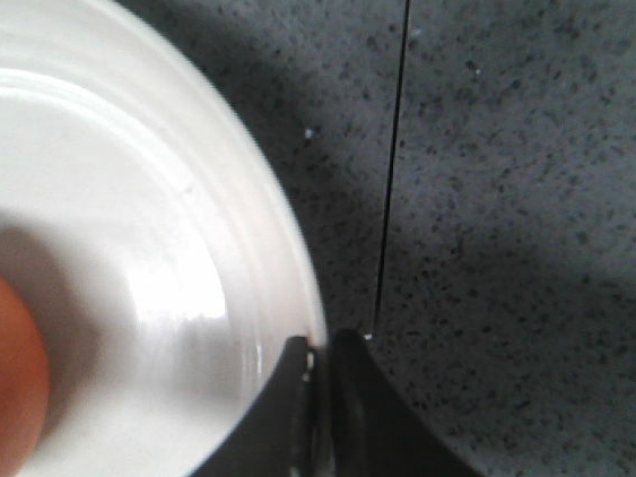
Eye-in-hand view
The spot at pixel (510, 176) has a depth from the camera of 6.1 in.
The z-distance from the camera to the spot at pixel (256, 128) is 6.2 in.
Along the camera's viewing axis, the spot at pixel (89, 81) is 5.7 in out.
